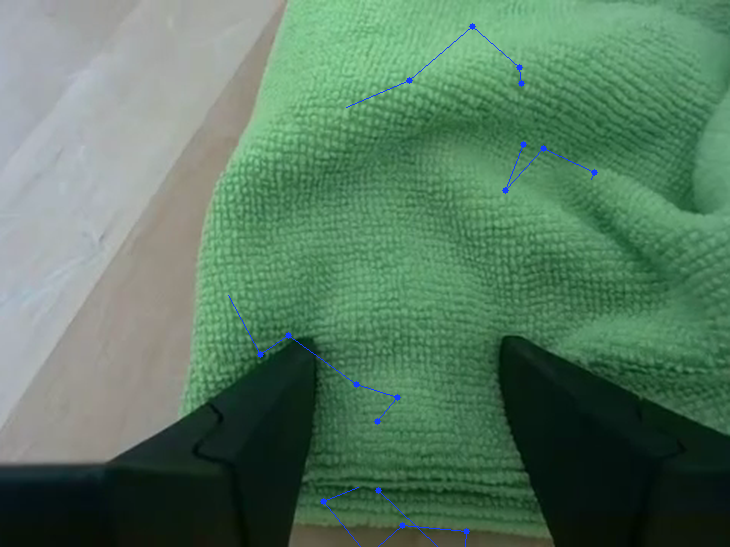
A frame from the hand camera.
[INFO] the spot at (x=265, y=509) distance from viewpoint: 3 in
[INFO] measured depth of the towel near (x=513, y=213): 4 in
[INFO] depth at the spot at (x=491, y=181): 4 in
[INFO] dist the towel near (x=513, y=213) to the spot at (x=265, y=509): 3 in
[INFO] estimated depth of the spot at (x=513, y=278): 4 in
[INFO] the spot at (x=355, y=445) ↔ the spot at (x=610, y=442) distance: 2 in
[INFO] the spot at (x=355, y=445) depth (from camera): 4 in
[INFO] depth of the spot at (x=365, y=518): 4 in
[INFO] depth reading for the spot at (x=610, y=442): 3 in
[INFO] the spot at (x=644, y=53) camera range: 4 in
